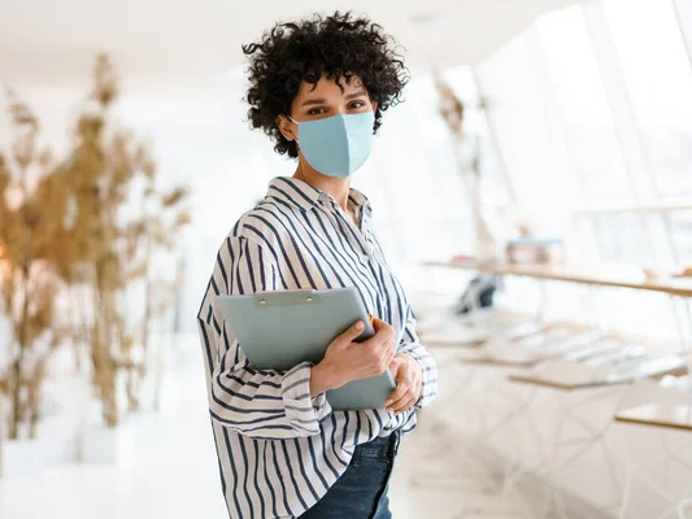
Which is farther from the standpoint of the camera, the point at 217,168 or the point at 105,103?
the point at 217,168

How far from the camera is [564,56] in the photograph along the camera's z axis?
5.23 m

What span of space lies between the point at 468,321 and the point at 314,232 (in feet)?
13.0

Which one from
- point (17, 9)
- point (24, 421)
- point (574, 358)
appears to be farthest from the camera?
point (24, 421)

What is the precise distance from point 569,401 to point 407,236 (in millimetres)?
4782

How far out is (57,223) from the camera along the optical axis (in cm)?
583

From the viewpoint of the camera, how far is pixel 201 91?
24.8ft

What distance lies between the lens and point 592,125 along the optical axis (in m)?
5.10

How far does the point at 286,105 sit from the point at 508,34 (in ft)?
12.7

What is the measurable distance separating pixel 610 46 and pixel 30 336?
3.97 metres

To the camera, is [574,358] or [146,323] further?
[146,323]

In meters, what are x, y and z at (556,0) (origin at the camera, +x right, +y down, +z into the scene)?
(1.06, -1.31, 4.27)

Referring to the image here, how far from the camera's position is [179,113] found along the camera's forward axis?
31.2 ft

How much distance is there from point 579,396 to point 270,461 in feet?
11.6

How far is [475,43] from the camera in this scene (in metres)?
5.23

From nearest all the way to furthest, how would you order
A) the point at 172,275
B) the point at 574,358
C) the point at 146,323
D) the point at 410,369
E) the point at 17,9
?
1. the point at 410,369
2. the point at 574,358
3. the point at 17,9
4. the point at 146,323
5. the point at 172,275

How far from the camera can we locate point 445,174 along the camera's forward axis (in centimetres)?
777

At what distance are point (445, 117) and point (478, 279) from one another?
119cm

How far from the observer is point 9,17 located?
15.2 ft

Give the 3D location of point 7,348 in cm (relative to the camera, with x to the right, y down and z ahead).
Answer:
(-232, 61, 575)

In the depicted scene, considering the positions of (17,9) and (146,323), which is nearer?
(17,9)

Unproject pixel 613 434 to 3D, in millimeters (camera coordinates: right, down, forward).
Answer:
(1311, 856, 4138)

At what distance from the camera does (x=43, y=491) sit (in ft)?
15.8
